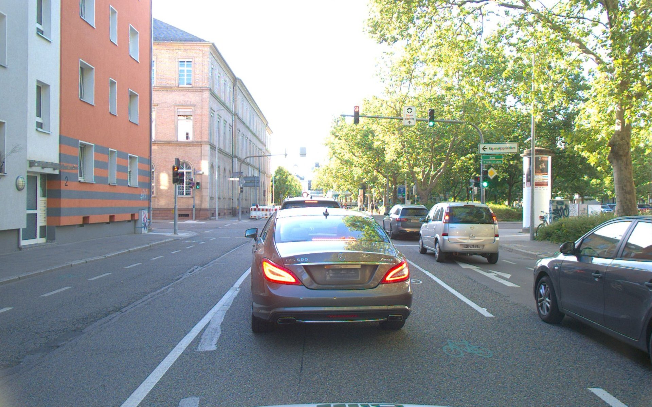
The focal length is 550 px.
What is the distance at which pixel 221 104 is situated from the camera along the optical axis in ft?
163

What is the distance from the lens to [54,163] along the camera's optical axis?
57.4 feet

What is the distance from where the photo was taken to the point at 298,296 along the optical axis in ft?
18.2

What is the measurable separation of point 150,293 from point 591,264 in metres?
7.02

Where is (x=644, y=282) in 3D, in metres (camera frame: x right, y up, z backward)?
(3.01, -0.76, -5.28)

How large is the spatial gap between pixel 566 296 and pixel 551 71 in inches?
531

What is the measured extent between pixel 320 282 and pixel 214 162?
139 ft

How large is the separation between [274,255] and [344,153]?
66.6 meters

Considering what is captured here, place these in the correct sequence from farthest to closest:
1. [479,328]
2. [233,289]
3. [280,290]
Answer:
1. [233,289]
2. [479,328]
3. [280,290]

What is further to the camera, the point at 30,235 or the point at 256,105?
the point at 256,105

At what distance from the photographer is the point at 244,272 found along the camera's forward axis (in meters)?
12.1

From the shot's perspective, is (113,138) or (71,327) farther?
(113,138)

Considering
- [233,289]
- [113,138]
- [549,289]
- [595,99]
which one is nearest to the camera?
[549,289]

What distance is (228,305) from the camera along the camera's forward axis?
27.4 ft

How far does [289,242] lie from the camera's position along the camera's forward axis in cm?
564

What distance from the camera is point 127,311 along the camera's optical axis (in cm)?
796

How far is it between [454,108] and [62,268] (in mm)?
40775

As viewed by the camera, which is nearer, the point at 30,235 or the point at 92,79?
the point at 30,235

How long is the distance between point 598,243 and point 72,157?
17.2 m

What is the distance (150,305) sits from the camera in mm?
8484

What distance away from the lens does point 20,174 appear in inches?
603

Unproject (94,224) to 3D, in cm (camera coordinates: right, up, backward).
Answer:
(-903, -88, -2093)

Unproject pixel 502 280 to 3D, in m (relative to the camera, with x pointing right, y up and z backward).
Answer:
(3.54, -1.58, -11.35)
